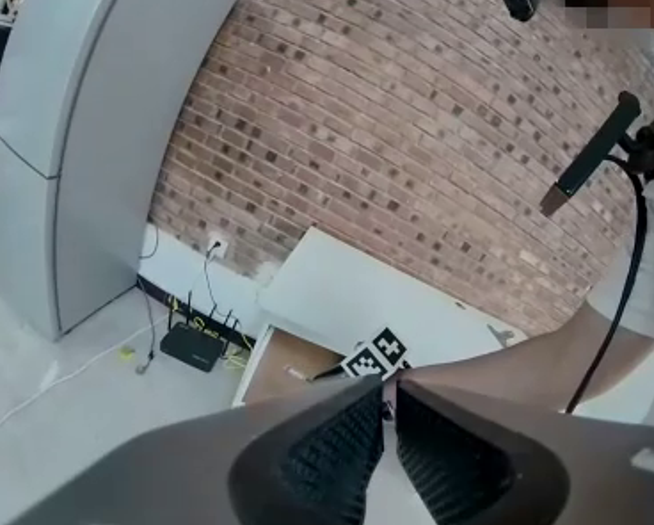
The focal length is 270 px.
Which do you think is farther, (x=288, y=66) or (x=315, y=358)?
(x=288, y=66)

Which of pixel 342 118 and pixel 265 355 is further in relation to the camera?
pixel 342 118

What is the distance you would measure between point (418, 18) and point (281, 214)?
3.250 ft

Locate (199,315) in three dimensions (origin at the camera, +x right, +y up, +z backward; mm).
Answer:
(-638, -265, -1318)

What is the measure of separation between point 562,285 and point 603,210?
45.4cm

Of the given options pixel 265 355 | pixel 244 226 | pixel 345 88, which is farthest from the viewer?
pixel 244 226

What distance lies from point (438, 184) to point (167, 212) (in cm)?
124.9

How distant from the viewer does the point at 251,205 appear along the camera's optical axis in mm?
1158

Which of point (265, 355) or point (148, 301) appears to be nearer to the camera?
point (265, 355)

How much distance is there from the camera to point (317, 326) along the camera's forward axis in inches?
23.92

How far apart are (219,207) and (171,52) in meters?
0.645

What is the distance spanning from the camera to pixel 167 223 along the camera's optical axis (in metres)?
1.257

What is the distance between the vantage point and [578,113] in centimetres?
75.5

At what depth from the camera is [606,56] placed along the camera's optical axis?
0.609 meters

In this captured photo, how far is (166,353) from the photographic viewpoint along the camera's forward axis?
3.684ft

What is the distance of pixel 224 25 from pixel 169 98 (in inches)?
15.65

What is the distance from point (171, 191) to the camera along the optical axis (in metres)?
1.197

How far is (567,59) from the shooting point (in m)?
0.681

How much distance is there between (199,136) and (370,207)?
809 mm

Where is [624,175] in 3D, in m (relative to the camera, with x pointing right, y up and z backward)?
(1.476, 0.438, -0.786)

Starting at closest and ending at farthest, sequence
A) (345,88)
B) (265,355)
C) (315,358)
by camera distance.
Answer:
(265,355) < (315,358) < (345,88)

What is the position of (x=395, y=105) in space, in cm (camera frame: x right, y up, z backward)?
(24.6, 61.3, -91.7)

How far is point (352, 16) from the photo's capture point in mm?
817
